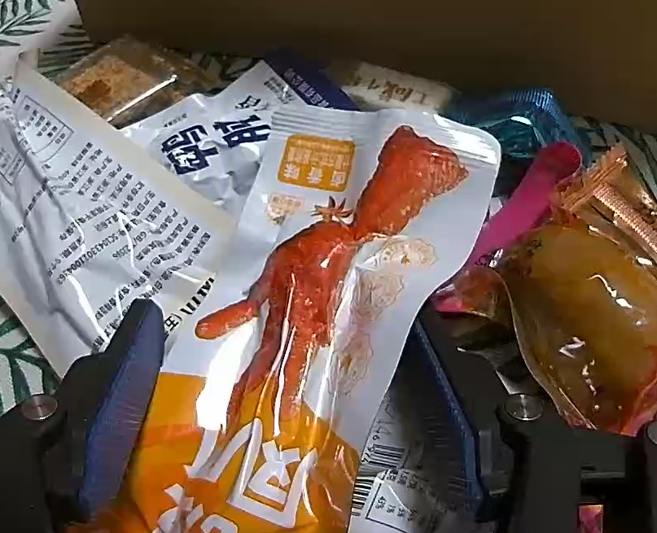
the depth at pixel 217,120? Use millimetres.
156 mm
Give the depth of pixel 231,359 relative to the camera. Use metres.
0.113 m
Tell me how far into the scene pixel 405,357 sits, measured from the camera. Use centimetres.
11.0 cm
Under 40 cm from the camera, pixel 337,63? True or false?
true
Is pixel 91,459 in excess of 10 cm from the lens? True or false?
false
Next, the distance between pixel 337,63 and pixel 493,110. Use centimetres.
6.2 cm
